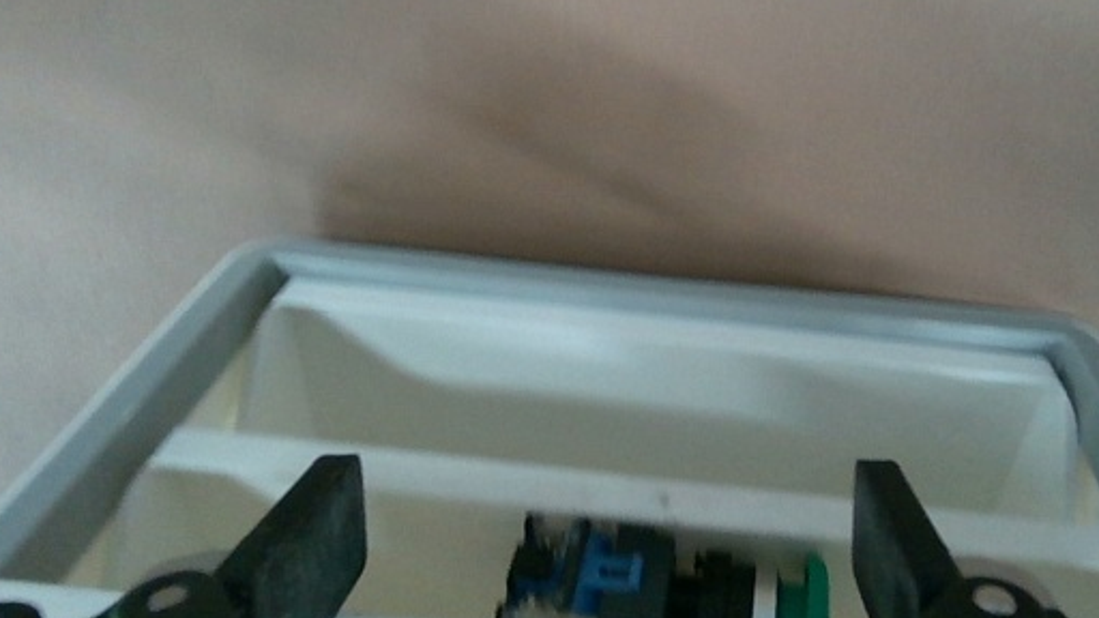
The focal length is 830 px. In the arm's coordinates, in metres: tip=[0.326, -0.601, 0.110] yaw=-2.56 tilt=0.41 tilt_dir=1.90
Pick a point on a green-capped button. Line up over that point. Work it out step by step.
Green-capped button: at (677, 593)
Going straight down, the gripper lands at: (667, 214)
Error right in the picture ≈ 0.011 m
Error up in the picture ≈ -0.045 m
Picture right, in the arm's axes = (cos(yaw), sin(yaw)) = (cos(-2.56), sin(-2.56)) = (-0.836, -0.549)
Picture up, in the arm's axes = (-sin(yaw), cos(yaw)) = (0.549, -0.836)
Move = error right · picture right + error up · picture up = 0.011 · (-0.836, -0.549) + (-0.045) · (0.549, -0.836) = (-0.034, 0.032) m
Goal = tip + move = (0.326, -0.601) + (-0.034, 0.032) = (0.292, -0.569) m
Length of the move = √((-0.034)² + 0.032²) = 0.047 m
Lined up already (within 0.02 m)? 0.047 ≥ 0.02, so no
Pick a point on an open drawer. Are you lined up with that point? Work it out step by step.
Open drawer: at (655, 292)
Going straight down, the gripper lands at: (667, 214)
Error right in the picture ≈ -0.003 m
Error up in the picture ≈ -0.022 m
Picture right, in the arm's axes = (cos(yaw), sin(yaw)) = (cos(-2.56), sin(-2.56)) = (-0.836, -0.549)
Picture up, in the arm's axes = (-sin(yaw), cos(yaw)) = (0.549, -0.836)
Move = error right · picture right + error up · picture up = -0.003 · (-0.836, -0.549) + (-0.022) · (0.549, -0.836) = (-0.010, 0.020) m
Goal = tip + move = (0.326, -0.601) + (-0.010, 0.020) = (0.316, -0.581) m
Length of the move = √((-0.010)² + 0.020²) = 0.022 m
Lined up (within 0.02 m)? 0.022 ≥ 0.02, so no
